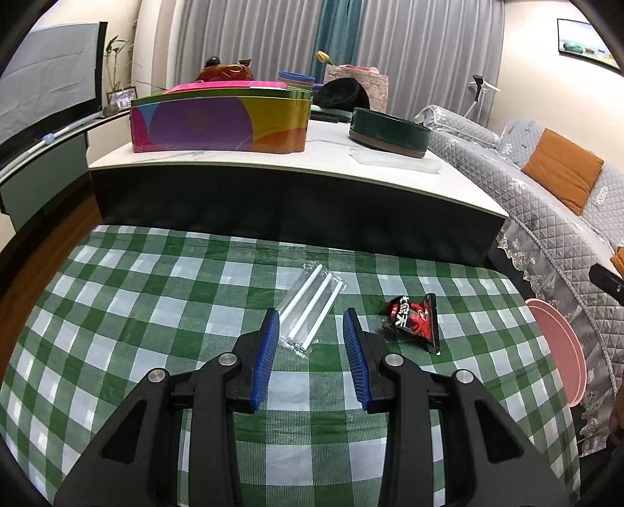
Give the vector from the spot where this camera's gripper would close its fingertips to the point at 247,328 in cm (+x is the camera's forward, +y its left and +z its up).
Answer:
(6.4, 5.5, -2.9)

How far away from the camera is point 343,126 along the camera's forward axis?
0.493 m

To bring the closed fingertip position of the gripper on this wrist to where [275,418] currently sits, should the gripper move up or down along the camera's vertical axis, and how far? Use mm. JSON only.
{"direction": "down", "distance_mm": 81}

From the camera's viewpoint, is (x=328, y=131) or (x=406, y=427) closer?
(x=406, y=427)

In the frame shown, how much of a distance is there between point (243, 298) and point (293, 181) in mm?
125

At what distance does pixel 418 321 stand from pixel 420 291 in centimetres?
7.4

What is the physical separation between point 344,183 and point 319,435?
0.224m

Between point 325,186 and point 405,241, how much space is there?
0.121m

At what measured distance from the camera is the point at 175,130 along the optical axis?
223 mm

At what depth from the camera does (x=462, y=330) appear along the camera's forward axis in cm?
21.8

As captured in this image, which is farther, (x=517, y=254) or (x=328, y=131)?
(x=517, y=254)

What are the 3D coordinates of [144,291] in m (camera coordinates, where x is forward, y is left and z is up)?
(0.199, 0.170, -0.037)

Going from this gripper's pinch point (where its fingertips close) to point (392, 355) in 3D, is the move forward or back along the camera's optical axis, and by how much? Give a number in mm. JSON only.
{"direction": "back", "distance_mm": 54}

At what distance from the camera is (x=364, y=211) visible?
254 millimetres

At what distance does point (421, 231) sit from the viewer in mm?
268

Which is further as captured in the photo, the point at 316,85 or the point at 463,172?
the point at 463,172

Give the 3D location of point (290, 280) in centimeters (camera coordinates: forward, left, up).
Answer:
(24.5, 2.2, -2.7)

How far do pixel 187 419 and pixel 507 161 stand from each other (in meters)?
1.964

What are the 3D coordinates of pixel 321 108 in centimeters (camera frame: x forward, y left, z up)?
(56.4, -2.4, 39.4)

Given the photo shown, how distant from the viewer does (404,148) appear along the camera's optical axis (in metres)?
0.329

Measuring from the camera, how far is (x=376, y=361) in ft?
0.249

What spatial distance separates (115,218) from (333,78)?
70.9 cm

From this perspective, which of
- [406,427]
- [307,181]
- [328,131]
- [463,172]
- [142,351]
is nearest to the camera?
[406,427]

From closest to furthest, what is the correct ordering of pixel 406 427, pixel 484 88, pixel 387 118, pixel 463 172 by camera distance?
pixel 406 427 < pixel 387 118 < pixel 463 172 < pixel 484 88

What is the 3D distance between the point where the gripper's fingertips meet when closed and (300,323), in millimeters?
81

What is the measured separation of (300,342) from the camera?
0.191 meters

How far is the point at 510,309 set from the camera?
24.8 centimetres
